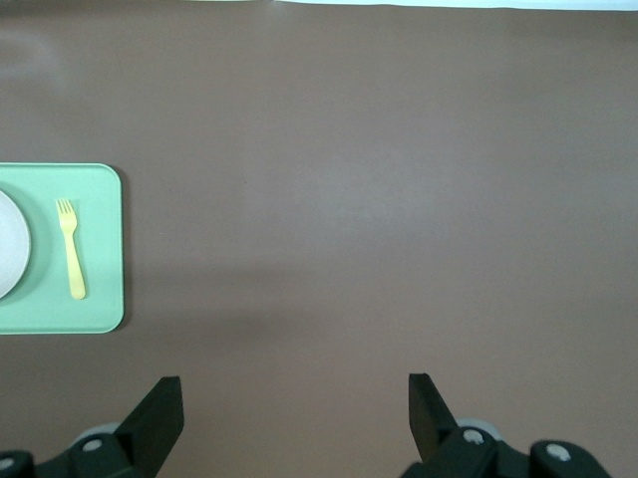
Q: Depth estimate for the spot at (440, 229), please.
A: The spot at (440, 229) appears at a camera distance of 61.9 cm.
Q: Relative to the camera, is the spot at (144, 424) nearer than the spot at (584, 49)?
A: yes
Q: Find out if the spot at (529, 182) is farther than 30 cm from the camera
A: yes
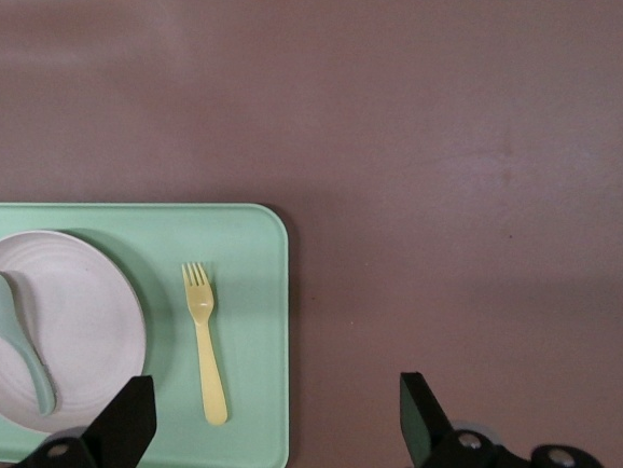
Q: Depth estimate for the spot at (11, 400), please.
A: The spot at (11, 400) appears at a camera distance of 41.1 cm.
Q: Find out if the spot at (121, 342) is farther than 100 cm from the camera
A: no
